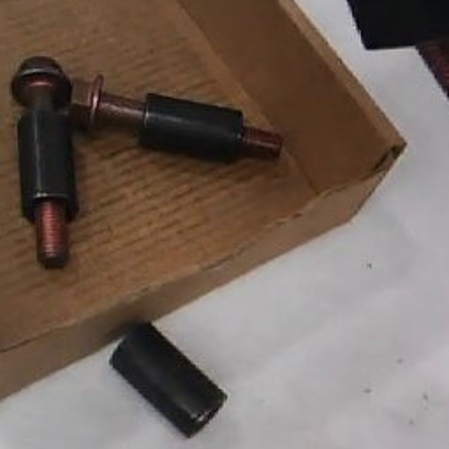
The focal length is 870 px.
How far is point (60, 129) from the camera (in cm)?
28.6
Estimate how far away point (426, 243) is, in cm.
31.4
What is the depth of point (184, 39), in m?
0.334
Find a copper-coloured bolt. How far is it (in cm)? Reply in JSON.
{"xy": [180, 125], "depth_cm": 29.8}
